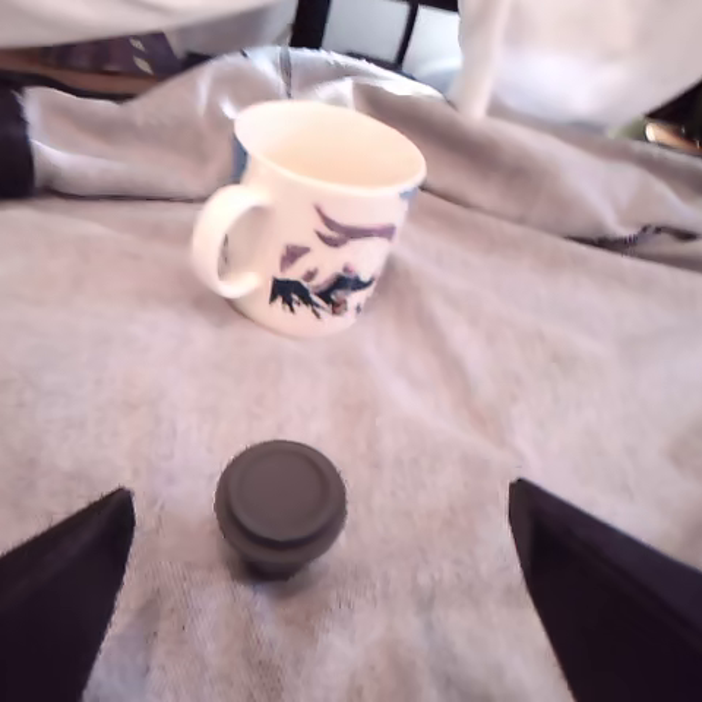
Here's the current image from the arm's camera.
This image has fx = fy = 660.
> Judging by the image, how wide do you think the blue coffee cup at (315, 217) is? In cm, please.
7.0 centimetres
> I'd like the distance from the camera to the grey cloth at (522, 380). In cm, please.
30.0 centimetres
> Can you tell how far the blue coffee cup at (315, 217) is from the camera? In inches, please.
10.0 inches
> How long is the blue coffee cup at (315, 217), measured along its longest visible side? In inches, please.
4.1 inches
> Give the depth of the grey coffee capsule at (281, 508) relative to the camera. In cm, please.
17.7 centimetres
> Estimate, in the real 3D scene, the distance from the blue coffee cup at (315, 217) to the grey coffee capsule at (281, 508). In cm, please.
12.2 centimetres
